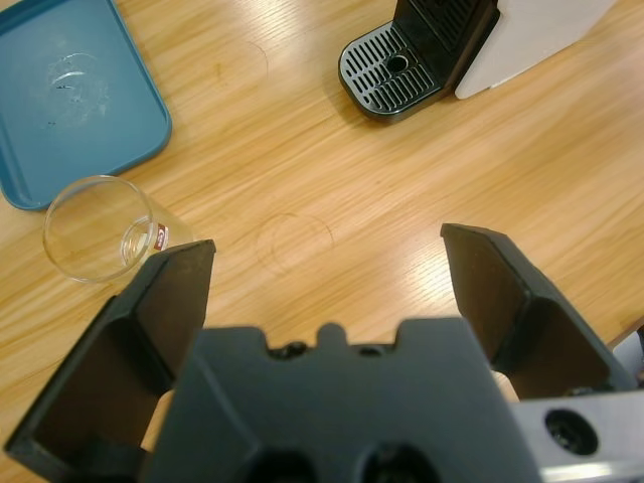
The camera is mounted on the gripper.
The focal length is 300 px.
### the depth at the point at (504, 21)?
21.0 cm.

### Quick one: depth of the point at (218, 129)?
29.6 cm.

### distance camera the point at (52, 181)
28.3 cm.

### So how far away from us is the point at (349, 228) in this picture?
28.6 cm.

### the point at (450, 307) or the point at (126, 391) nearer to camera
The point at (126, 391).

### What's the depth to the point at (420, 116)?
30.3 cm.

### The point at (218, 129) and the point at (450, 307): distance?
28.3 cm.

